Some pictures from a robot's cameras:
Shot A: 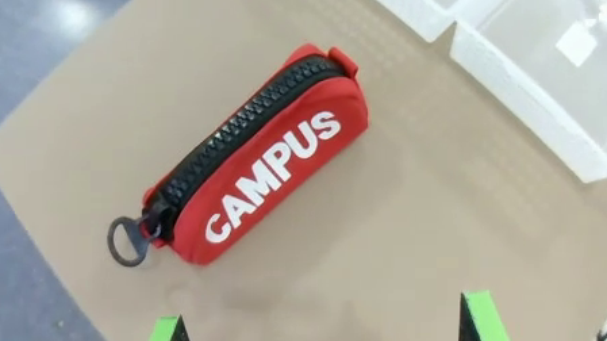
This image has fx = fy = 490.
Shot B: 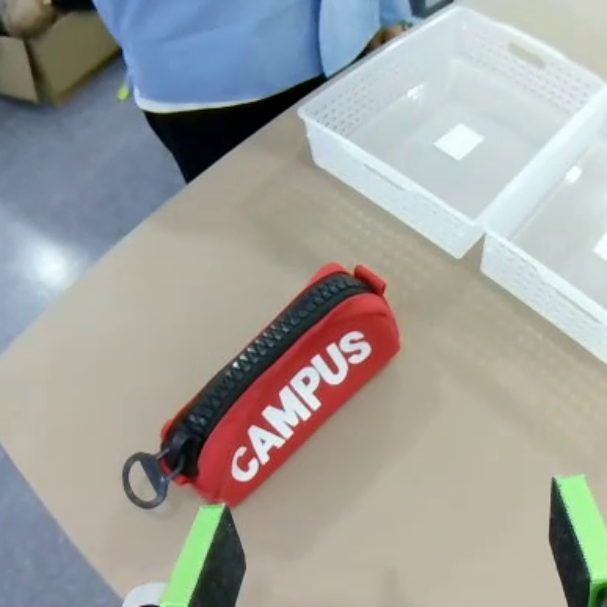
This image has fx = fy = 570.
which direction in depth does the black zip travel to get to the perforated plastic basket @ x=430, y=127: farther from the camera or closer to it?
farther
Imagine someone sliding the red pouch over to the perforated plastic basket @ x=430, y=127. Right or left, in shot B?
right
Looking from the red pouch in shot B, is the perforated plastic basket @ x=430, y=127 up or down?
up
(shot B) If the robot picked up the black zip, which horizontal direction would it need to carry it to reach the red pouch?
right
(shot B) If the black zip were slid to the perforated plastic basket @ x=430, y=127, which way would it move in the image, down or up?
up
